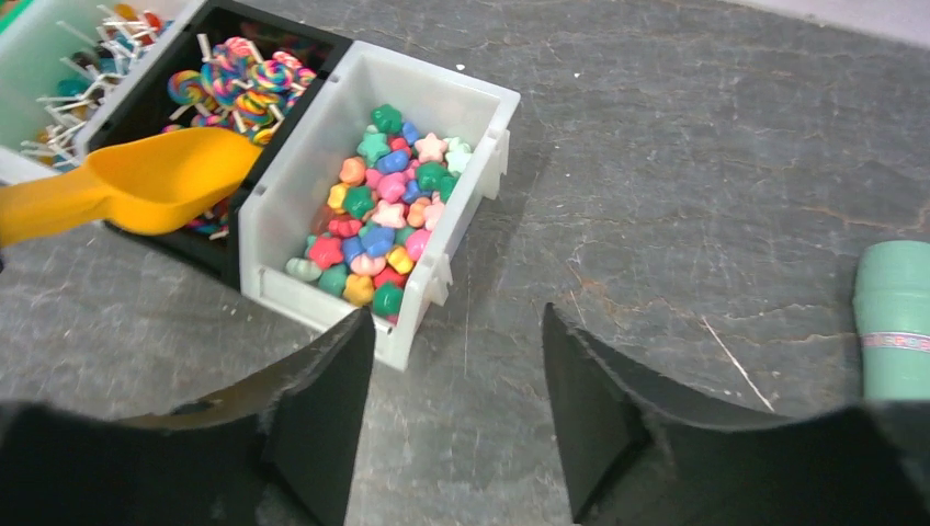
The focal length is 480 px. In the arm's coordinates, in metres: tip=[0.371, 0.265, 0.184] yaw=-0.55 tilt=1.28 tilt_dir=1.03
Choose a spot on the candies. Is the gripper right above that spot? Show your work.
Candies: pixel (378, 209)
Where the gripper would land: (473, 392)
Gap right in the image: about -0.064 m
Gap up in the image: about 0.119 m
Image right, in the arm's axes = (cos(yaw), sin(yaw)) = (cos(-0.55), sin(-0.55)) = (0.853, -0.523)
Image up, in the arm's axes = (-sin(yaw), cos(yaw)) = (0.523, 0.853)
Move = gap right * image right + gap up * image up = -0.064 * (0.853, -0.523) + 0.119 * (0.523, 0.853) = (0.008, 0.135) m
New position = tip + move = (0.371, 0.265) + (0.008, 0.135) = (0.379, 0.400) m
Length of the move = sqrt(0.008^2 + 0.135^2) = 0.135 m
Lined up (within 0.02 m)? 0.135 >= 0.02, so no
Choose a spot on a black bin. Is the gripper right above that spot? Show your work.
Black bin: pixel (197, 259)
Where the gripper would land: (473, 392)
Gap right in the image: about -0.182 m
Gap up in the image: about 0.083 m
Image right, in the arm's axes = (cos(yaw), sin(yaw)) = (cos(-0.55), sin(-0.55)) = (0.853, -0.523)
Image up, in the arm's axes = (-sin(yaw), cos(yaw)) = (0.523, 0.853)
Move = gap right * image right + gap up * image up = -0.182 * (0.853, -0.523) + 0.083 * (0.523, 0.853) = (-0.112, 0.166) m
New position = tip + move = (0.371, 0.265) + (-0.112, 0.166) = (0.259, 0.431) m
Length of the move = sqrt((-0.112)^2 + 0.166^2) = 0.200 m
Lined up (within 0.02 m)? 0.200 >= 0.02, so no
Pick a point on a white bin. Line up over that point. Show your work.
White bin: pixel (428, 82)
Where the gripper would land: (473, 392)
Gap right in the image: about -0.025 m
Gap up in the image: about 0.185 m
Image right, in the arm's axes = (cos(yaw), sin(yaw)) = (cos(-0.55), sin(-0.55)) = (0.853, -0.523)
Image up, in the arm's axes = (-sin(yaw), cos(yaw)) = (0.523, 0.853)
Move = gap right * image right + gap up * image up = -0.025 * (0.853, -0.523) + 0.185 * (0.523, 0.853) = (0.075, 0.171) m
New position = tip + move = (0.371, 0.265) + (0.075, 0.171) = (0.446, 0.436) m
Length of the move = sqrt(0.075^2 + 0.171^2) = 0.187 m
Lined up before the move (within 0.02 m)? 0.187 >= 0.02, so no
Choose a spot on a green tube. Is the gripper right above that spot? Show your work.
Green tube: pixel (895, 318)
Where the gripper would land: (473, 392)
Gap right in the image: about 0.250 m
Gap up in the image: about 0.035 m
Image right, in the arm's axes = (cos(yaw), sin(yaw)) = (cos(-0.55), sin(-0.55)) = (0.853, -0.523)
Image up, in the arm's axes = (-sin(yaw), cos(yaw)) = (0.523, 0.853)
Move = gap right * image right + gap up * image up = 0.250 * (0.853, -0.523) + 0.035 * (0.523, 0.853) = (0.232, -0.101) m
New position = tip + move = (0.371, 0.265) + (0.232, -0.101) = (0.603, 0.164) m
Length of the move = sqrt(0.232^2 + (-0.101)^2) = 0.253 m
Lined up (within 0.02 m)? 0.253 >= 0.02, so no
